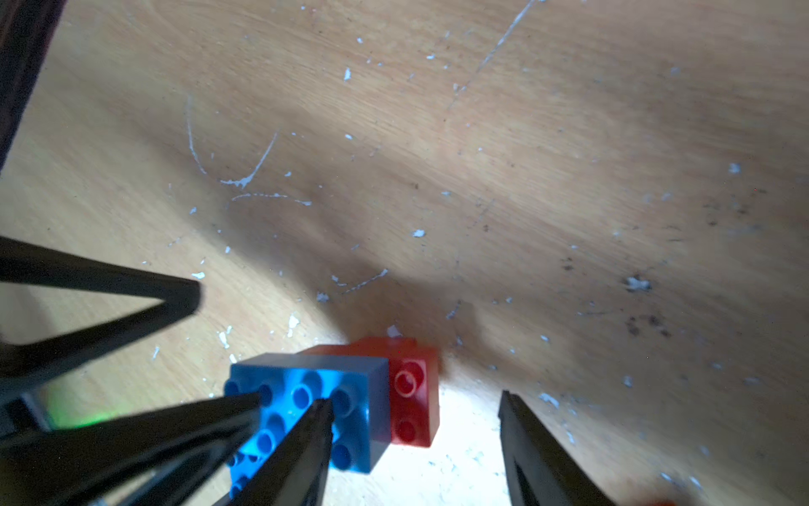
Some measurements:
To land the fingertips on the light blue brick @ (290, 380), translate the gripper 4.4 centimeters left, 0.1 centimeters up and 1.1 centimeters forward.
